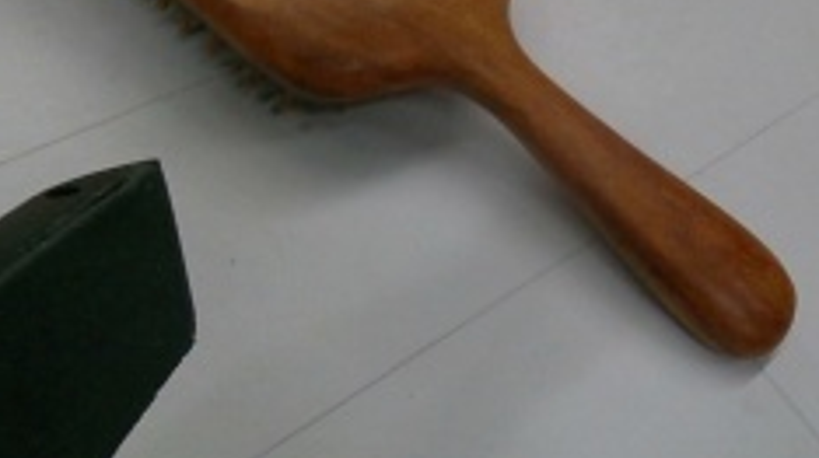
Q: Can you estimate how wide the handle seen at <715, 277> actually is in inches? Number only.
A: 0.9
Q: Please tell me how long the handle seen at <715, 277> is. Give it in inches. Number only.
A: 4.0
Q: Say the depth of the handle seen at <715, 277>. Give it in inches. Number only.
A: 7.2
